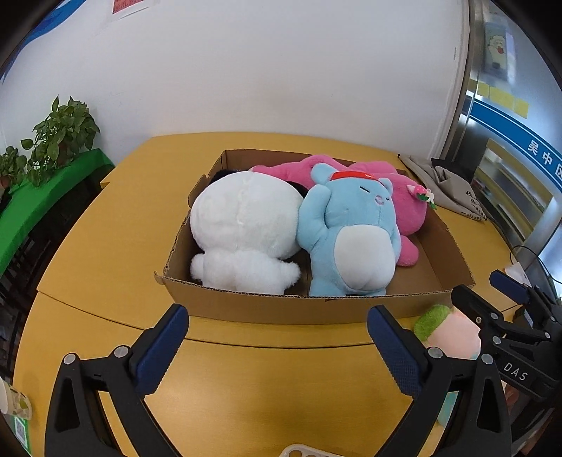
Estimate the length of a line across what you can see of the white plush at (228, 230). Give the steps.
Physical size ≈ 13.4 cm
Edges: (190, 229), (296, 234)
Apparent size = √((296 − 190)² + (234 − 229)²) = 106 px
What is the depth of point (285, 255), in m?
0.271
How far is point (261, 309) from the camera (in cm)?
23.0
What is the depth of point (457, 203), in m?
0.539
